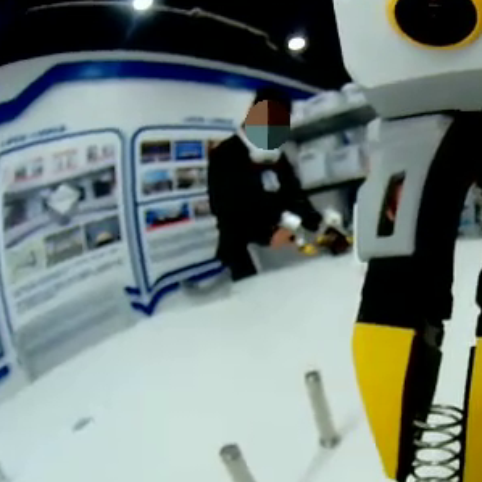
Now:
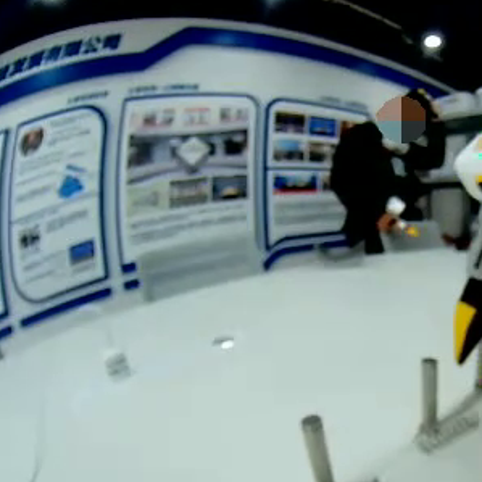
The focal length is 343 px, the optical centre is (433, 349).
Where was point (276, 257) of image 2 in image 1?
[157, 298]
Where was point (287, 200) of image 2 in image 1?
[161, 235]
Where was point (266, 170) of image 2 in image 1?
[137, 206]
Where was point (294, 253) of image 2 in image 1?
[171, 292]
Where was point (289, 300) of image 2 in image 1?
[151, 354]
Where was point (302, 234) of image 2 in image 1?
[179, 268]
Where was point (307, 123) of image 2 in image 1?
[172, 149]
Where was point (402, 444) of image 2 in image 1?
out of view
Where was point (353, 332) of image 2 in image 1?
[204, 387]
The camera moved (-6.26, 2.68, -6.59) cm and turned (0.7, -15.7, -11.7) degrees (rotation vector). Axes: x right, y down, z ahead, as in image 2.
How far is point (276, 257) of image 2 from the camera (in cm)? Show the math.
Same point in image 1: (157, 298)
Lens distortion: too large to triangulate
Depth ≈ 204.3 cm
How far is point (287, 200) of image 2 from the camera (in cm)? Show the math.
Same point in image 1: (161, 235)
Lens distortion: too large to triangulate
Depth ≈ 198.0 cm
